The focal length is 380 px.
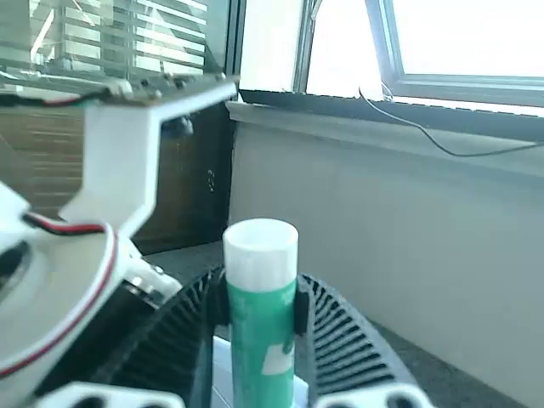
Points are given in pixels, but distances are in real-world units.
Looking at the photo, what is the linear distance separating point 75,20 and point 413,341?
2.164 ft

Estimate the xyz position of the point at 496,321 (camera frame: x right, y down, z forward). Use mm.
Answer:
(234, 127, 419)

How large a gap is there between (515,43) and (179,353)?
912mm

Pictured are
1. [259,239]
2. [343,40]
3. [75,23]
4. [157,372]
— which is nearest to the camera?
[157,372]

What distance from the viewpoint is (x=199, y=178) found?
2.460 feet

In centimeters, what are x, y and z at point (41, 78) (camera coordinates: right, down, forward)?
(-35.2, -18.5, 56.2)

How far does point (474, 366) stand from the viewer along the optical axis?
1.429 ft

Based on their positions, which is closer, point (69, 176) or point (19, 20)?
point (19, 20)

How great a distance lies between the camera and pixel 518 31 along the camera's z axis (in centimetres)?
75.1

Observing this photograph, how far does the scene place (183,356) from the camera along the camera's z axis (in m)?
0.088

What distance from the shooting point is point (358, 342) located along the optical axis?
9.3 centimetres

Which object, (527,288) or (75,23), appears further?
(75,23)

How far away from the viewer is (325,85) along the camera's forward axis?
3.059ft

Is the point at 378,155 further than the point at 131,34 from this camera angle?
No

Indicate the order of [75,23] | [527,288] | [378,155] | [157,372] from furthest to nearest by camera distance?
[75,23] > [378,155] > [527,288] > [157,372]

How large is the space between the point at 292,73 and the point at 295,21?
0.105 meters

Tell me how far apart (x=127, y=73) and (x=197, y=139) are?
162 millimetres

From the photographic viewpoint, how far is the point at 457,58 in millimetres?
873

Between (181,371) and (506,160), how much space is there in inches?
15.06

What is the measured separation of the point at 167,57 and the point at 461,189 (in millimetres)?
527

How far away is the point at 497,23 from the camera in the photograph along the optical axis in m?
0.770

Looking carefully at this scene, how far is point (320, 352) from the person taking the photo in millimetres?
90

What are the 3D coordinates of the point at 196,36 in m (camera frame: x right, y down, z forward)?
(-0.154, -0.304, 0.696)
